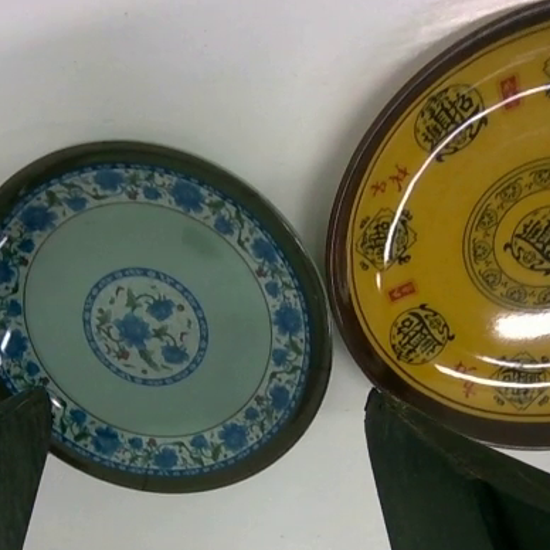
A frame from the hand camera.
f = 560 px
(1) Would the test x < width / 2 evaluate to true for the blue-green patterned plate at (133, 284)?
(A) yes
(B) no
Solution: (A)
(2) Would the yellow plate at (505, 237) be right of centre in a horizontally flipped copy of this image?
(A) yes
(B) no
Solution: (B)
